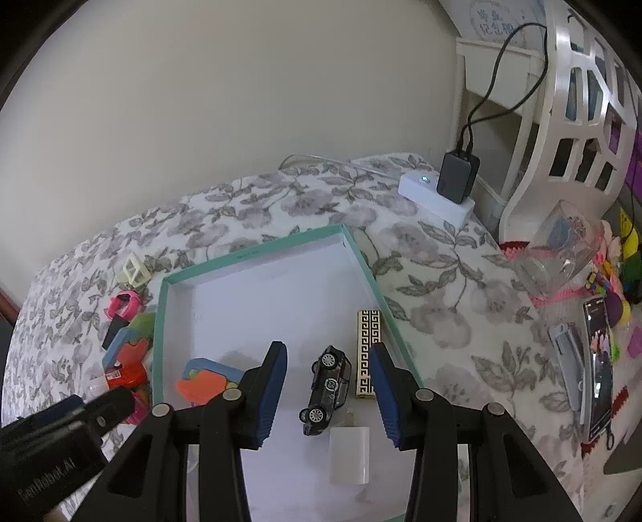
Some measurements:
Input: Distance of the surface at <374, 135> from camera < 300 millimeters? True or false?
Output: false
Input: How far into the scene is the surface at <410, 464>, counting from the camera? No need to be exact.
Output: 150 millimeters
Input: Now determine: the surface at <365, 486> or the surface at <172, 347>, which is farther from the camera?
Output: the surface at <172, 347>
